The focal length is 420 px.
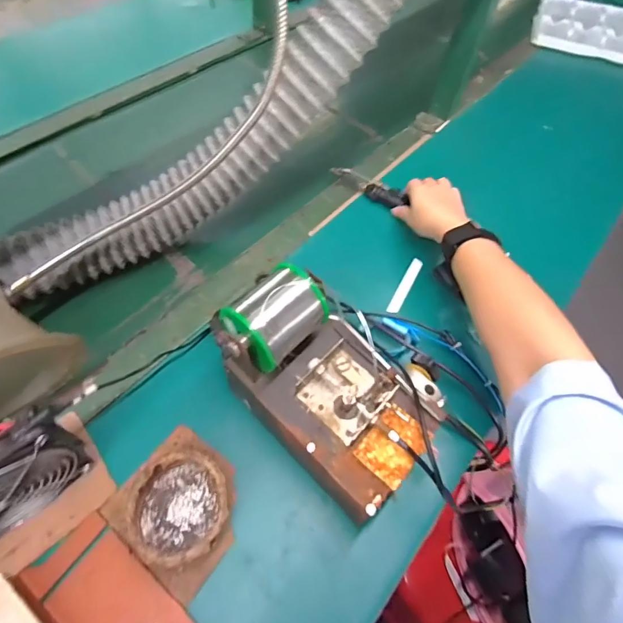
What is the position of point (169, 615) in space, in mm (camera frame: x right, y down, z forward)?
(-115, 235, 362)

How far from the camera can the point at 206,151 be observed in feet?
1.55

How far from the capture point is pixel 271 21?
0.84 metres

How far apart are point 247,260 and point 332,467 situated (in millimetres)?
291

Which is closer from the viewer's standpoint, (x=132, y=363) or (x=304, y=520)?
(x=304, y=520)

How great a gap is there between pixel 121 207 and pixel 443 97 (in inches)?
22.66

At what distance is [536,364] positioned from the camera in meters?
0.36

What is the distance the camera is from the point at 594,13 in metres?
1.00

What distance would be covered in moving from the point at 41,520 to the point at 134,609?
0.11m

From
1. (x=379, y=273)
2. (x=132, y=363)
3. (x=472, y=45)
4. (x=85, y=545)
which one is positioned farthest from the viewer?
(x=472, y=45)

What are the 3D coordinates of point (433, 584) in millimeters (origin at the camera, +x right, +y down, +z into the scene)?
(161, 363, 639)

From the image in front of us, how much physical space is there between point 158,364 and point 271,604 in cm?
24.5

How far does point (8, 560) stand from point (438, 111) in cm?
83.3

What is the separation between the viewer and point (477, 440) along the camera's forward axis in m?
0.45

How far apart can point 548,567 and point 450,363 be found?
0.23 metres

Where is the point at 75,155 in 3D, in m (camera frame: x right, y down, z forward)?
(-0.384, -0.256, 0.633)

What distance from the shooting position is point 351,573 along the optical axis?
40.0 centimetres

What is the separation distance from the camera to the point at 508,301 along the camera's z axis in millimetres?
404

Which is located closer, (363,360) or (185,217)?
(363,360)

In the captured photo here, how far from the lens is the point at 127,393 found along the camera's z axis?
1.498 feet

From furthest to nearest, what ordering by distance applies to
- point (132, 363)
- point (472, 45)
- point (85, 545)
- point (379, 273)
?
point (472, 45) > point (379, 273) > point (132, 363) > point (85, 545)

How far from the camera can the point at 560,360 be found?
13.56 inches
